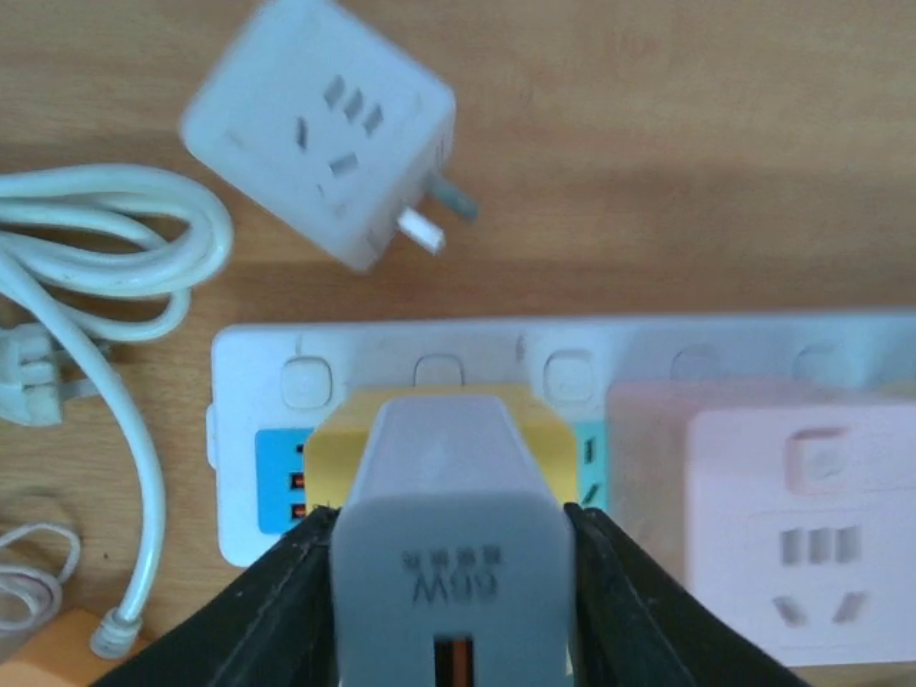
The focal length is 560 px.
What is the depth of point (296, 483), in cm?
17.9
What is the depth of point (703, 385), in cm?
16.9
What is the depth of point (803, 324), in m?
0.184
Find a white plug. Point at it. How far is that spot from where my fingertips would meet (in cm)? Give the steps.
Where the fingertips would meet: at (457, 537), depth ≈ 9.5 cm
White plug: at (317, 115), depth ≈ 14.8 cm
Forward = object depth − fingertip depth = 14.8 − 9.5 = 5.3 cm
Right of the fingertips ≈ -3.7 cm
Down from the fingertips ≈ -9.3 cm
Distance = √(forward² + right² + down²) = √(5.3² + (-3.7)² + (-9.3)²) = 11.3 cm
